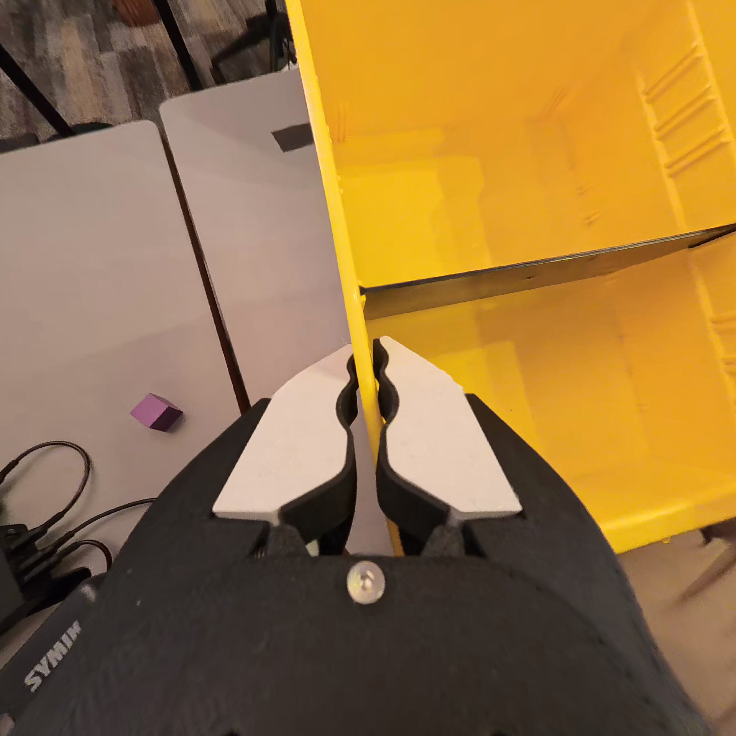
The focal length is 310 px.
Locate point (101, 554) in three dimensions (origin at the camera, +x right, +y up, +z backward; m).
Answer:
(-0.229, -0.161, -0.266)

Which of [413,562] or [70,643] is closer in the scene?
[413,562]

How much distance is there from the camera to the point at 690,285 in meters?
0.18

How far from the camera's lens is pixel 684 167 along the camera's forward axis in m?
0.17

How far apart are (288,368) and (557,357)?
9.32 inches

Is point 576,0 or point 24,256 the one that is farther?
point 24,256

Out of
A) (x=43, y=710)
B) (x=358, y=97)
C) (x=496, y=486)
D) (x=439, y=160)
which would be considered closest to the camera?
(x=43, y=710)

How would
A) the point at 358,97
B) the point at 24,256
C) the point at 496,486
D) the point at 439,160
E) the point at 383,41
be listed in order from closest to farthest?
the point at 496,486, the point at 383,41, the point at 358,97, the point at 439,160, the point at 24,256

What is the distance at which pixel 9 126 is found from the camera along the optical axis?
1475mm

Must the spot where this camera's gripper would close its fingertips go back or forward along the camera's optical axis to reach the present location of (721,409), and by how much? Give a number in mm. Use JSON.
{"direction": "forward", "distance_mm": 33}

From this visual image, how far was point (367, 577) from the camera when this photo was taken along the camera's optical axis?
0.167 feet

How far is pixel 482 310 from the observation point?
202 mm

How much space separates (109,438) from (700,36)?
0.50 m

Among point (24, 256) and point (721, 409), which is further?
point (24, 256)

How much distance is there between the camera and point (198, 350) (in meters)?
0.34

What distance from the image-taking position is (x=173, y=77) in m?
1.62

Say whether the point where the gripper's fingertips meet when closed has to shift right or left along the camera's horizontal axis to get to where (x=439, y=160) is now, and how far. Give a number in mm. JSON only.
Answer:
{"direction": "right", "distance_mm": 47}

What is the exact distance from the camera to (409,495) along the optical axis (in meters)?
0.07

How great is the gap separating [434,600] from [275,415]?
58 mm

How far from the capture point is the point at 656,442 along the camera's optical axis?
20.7cm

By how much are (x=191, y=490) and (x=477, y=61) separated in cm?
25.2

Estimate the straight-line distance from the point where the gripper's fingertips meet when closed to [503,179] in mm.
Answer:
166

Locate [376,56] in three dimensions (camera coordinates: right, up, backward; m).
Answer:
(0.005, 0.165, -0.164)

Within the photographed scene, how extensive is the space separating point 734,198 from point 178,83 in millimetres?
2326

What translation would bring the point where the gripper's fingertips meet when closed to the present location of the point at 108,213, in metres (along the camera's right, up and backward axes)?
(-0.335, 0.188, -0.255)

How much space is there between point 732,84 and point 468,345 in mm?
173

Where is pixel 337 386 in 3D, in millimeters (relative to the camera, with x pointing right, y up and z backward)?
(-10, -6, -98)
